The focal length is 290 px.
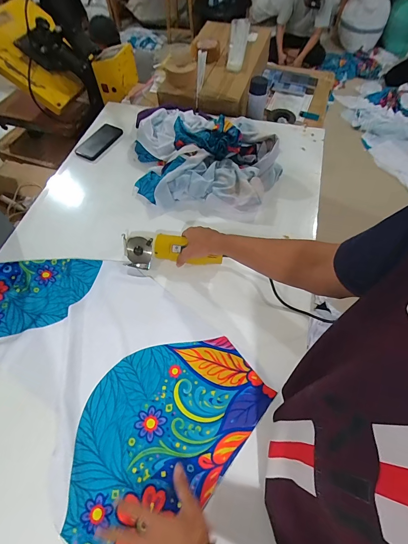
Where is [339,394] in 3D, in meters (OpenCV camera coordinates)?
(0.149, 0.134, 0.322)

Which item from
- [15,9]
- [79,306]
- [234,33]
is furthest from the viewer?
[234,33]

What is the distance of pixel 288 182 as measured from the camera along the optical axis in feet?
2.80

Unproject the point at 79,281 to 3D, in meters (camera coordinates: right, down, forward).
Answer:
(-0.303, 0.022, 0.714)

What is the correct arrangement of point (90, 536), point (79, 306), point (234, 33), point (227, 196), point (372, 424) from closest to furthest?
1. point (372, 424)
2. point (90, 536)
3. point (79, 306)
4. point (227, 196)
5. point (234, 33)

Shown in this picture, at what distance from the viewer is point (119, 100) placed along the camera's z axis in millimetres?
1189

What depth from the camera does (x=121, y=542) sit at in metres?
0.45

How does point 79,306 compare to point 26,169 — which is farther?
point 26,169

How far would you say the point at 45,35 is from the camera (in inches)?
43.41

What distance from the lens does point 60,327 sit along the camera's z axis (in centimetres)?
65.4

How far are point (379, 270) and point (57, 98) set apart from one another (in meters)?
1.30

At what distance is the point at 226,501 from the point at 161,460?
4.98 inches

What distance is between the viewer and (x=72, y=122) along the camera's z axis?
117.4 cm

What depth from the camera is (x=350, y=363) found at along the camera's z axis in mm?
319

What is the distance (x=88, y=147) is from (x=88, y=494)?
36.85 inches

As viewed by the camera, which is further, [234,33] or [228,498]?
[234,33]

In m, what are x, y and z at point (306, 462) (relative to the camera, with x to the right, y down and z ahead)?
(0.128, 0.238, 0.366)

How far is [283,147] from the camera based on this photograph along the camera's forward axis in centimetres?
91.1

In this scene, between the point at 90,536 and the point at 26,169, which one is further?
the point at 26,169

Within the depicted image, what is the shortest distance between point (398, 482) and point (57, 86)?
1.46 meters

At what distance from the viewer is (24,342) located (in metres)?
0.63

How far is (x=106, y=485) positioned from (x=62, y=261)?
0.49 metres

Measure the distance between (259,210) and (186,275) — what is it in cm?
26.9
